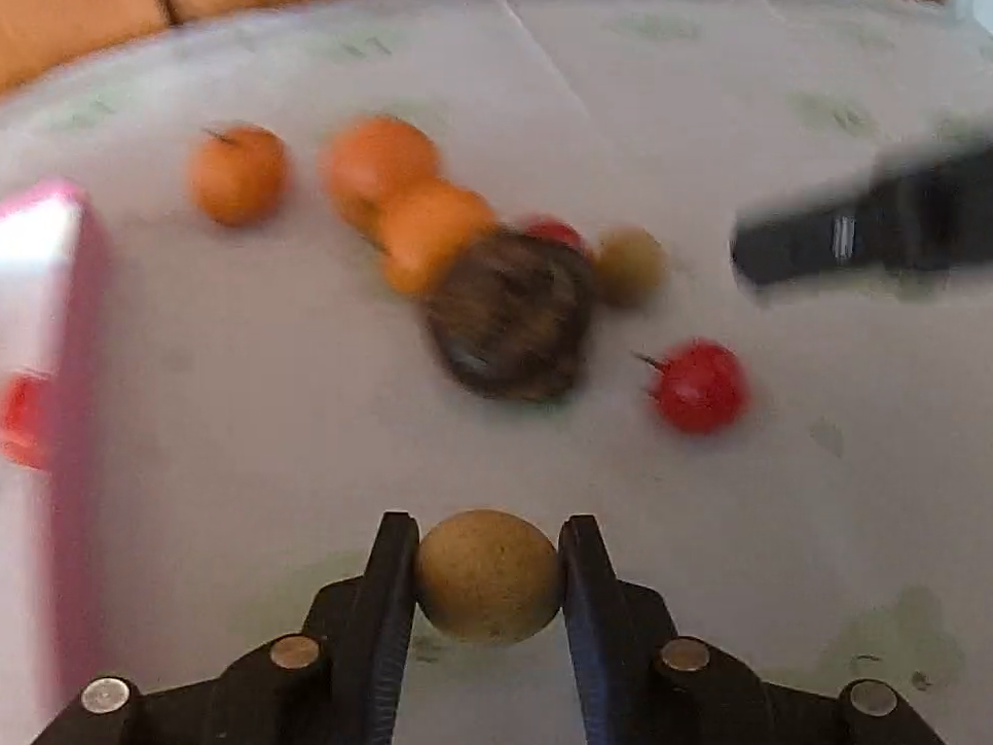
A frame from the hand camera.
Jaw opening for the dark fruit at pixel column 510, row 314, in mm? 45 mm
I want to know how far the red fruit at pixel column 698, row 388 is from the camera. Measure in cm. 16.4 cm
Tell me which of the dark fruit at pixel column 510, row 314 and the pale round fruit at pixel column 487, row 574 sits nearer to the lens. the pale round fruit
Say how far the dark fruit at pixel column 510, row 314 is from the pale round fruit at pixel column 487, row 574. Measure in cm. 8.7 cm
